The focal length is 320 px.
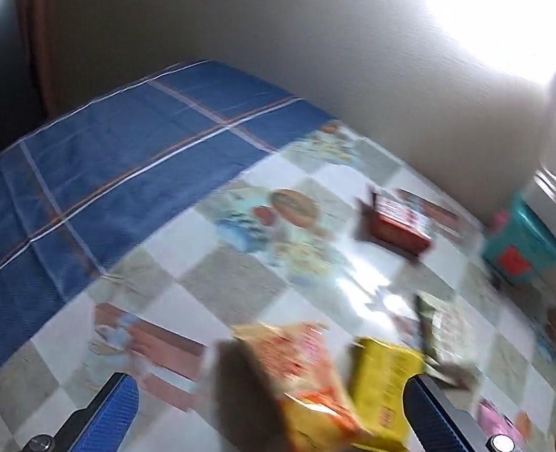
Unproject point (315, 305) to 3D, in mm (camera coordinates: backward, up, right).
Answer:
(-242, -62, 30)

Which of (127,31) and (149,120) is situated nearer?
(149,120)

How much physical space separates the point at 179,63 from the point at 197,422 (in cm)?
54.9

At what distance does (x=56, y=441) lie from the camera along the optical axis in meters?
0.052

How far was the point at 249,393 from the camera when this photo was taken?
0.189 meters

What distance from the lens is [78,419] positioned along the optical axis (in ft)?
0.207

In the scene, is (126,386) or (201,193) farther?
(201,193)

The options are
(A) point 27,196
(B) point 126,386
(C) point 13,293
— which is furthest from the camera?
(A) point 27,196

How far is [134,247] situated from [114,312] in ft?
0.196

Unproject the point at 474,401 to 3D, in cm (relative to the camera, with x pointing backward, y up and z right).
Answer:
(-20.9, -14.5, 17.9)

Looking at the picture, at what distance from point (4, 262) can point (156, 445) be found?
0.704 ft

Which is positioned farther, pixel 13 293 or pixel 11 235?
pixel 11 235

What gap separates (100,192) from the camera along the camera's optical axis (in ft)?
0.911

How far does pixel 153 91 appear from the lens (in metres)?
0.418

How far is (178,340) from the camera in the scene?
20.3 cm

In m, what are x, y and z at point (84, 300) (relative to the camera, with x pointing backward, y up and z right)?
(-0.206, -0.051, -0.149)

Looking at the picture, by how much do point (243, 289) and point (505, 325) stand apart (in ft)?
0.932

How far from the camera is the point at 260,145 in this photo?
1.188 ft

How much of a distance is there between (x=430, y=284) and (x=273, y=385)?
19.6cm

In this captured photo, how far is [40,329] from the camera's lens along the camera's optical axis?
7.16 inches

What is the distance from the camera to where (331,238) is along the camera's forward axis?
29.0 centimetres

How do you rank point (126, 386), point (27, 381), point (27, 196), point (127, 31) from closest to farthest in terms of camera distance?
point (126, 386) < point (27, 381) < point (27, 196) < point (127, 31)

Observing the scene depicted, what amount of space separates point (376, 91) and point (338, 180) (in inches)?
5.91
